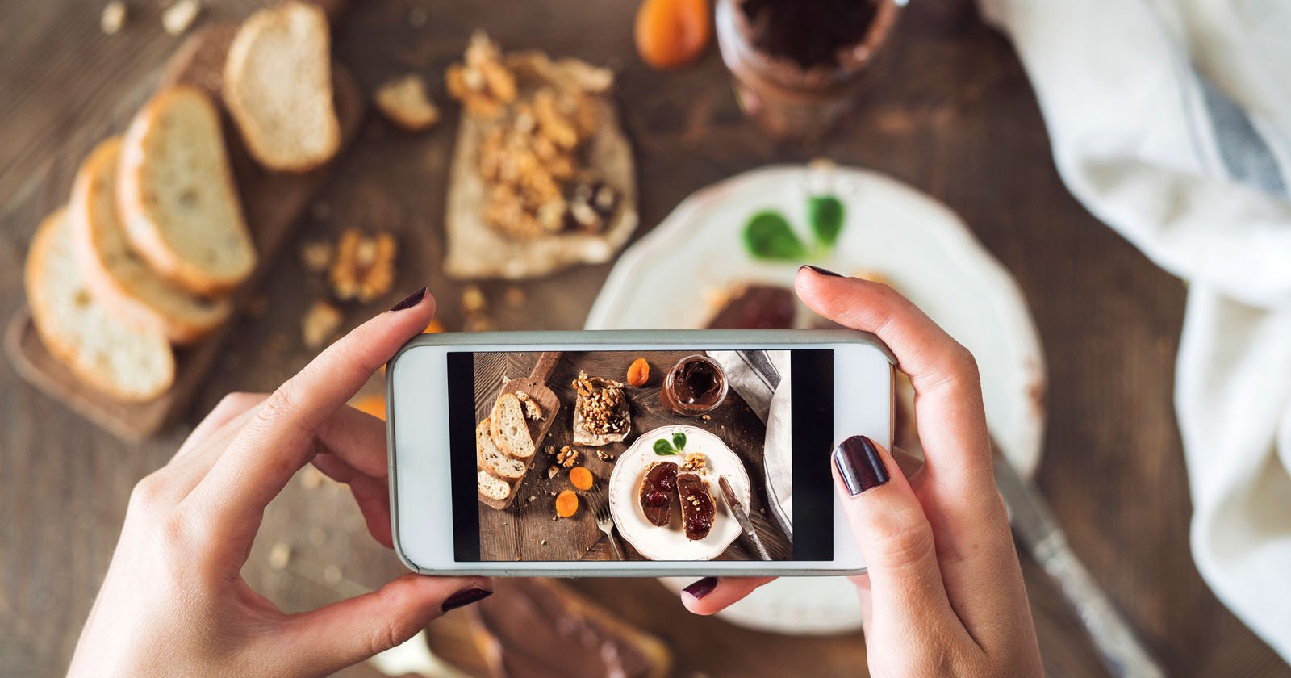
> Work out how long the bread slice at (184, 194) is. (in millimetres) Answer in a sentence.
The overall length of the bread slice at (184, 194) works out to 99 millimetres.
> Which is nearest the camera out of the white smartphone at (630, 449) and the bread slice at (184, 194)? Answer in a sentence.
In this photo, of the white smartphone at (630, 449) and the bread slice at (184, 194), the one closer to the camera is the white smartphone.
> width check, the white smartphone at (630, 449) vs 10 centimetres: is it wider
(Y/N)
N
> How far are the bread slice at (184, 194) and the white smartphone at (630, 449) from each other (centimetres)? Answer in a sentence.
The vector from the bread slice at (184, 194) to the white smartphone at (630, 449) has a length of 28 centimetres.
